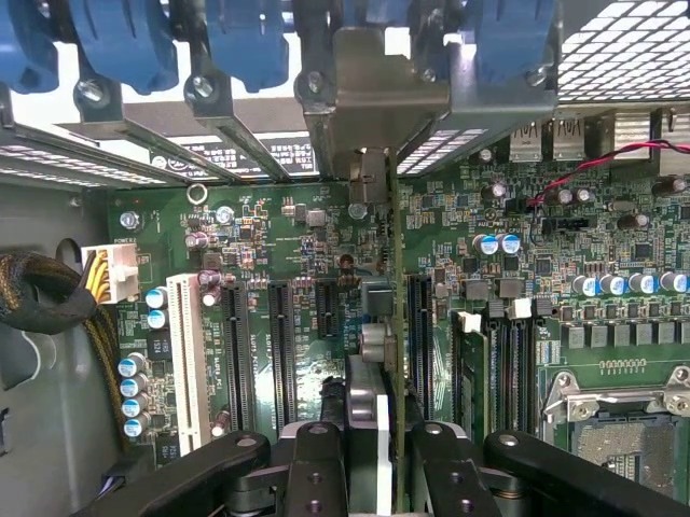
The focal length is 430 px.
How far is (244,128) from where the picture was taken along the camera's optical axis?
0.09 metres

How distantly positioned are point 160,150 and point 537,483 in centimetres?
11.9

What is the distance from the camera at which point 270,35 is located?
0.216 feet

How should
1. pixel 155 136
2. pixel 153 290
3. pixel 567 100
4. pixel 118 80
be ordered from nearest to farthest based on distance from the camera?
pixel 118 80 < pixel 155 136 < pixel 567 100 < pixel 153 290

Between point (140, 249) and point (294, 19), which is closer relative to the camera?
point (294, 19)

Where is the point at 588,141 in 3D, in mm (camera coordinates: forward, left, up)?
(173, -101, 50)

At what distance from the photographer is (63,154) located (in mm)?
105

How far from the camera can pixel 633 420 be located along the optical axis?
0.20 m

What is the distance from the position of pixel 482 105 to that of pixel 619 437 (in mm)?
192

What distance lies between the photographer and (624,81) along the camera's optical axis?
12.9 centimetres

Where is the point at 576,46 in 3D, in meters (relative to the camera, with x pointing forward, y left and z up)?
(0.102, -0.056, 0.053)

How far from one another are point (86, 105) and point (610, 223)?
0.665 ft

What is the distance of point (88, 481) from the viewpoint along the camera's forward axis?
174mm

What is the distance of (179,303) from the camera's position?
177 millimetres

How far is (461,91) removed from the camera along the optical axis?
0.256ft

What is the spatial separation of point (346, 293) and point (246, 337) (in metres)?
0.05

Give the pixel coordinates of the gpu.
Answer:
[396,324]

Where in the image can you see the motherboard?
(281, 270)

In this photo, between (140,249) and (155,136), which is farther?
(140,249)
